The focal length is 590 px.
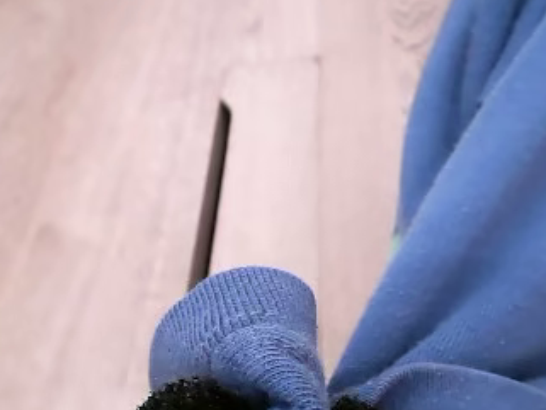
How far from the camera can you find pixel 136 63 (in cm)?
57.9

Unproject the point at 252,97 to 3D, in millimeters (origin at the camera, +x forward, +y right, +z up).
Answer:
(502, -18, 91)

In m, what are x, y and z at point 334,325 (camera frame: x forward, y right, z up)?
(0.342, 0.035, -0.070)

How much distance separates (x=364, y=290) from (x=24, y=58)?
48.1 centimetres

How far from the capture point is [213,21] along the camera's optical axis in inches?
23.42

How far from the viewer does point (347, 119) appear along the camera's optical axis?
45.6cm

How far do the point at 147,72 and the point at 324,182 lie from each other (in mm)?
242

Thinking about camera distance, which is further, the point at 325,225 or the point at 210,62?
the point at 210,62

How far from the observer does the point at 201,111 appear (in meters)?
0.507

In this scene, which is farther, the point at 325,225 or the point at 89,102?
the point at 89,102

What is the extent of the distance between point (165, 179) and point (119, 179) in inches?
1.63

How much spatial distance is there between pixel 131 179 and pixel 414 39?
261mm

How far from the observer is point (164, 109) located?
0.521 metres

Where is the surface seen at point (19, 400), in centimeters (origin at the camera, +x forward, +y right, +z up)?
(36.1, -15.7, -12.1)

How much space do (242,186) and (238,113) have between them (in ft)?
0.279

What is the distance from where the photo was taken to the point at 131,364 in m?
0.358

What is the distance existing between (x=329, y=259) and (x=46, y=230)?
227 mm

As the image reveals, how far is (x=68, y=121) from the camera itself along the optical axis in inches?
21.39

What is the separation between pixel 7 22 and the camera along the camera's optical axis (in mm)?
706

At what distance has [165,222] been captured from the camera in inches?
16.99
